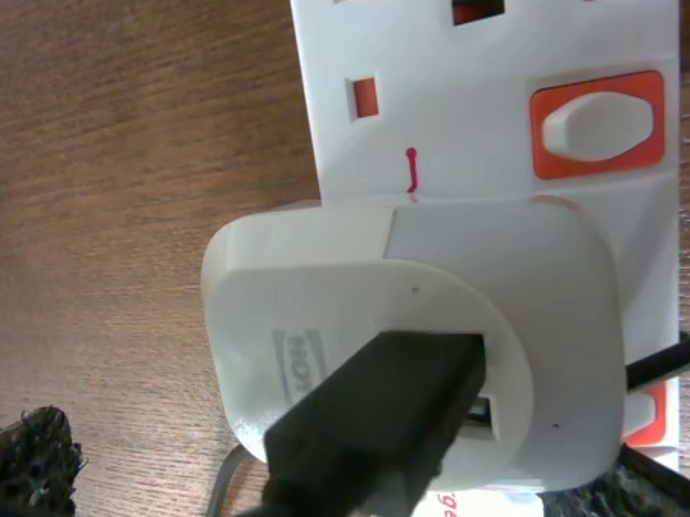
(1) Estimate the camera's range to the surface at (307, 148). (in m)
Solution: 0.131
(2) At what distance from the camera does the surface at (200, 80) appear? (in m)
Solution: 0.137
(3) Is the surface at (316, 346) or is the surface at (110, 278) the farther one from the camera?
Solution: surface at (110, 278)
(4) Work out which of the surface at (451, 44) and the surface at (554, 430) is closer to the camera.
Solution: surface at (554, 430)
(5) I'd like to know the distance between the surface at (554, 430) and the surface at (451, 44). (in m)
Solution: 0.064
